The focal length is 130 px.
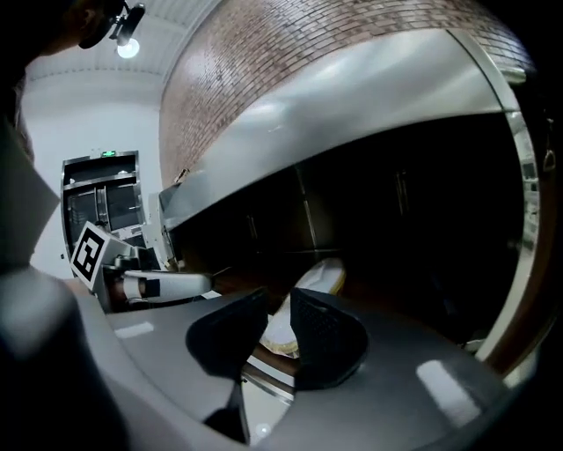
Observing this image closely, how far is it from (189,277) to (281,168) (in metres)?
0.151

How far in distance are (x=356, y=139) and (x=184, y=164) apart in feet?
6.605

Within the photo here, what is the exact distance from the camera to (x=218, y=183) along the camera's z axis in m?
0.153

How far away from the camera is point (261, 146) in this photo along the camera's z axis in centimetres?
10.7

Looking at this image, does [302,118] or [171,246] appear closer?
[302,118]

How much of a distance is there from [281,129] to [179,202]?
28.7 cm

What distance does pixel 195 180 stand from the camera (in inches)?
7.42

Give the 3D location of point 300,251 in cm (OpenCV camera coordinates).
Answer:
(9.6, 13.6, 61.3)

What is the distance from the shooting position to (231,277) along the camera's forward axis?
48.9 cm

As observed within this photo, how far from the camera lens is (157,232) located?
1.754 metres

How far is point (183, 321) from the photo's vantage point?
43 mm

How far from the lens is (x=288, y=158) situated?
97 mm

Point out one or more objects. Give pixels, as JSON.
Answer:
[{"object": "pale slipper", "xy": [318, 278]}]

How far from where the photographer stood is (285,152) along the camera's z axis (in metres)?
0.097

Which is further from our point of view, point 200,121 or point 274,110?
point 200,121

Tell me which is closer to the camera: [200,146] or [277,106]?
[277,106]

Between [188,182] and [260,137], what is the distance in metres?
0.179

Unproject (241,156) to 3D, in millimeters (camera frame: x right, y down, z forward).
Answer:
(-39, -66, 122)
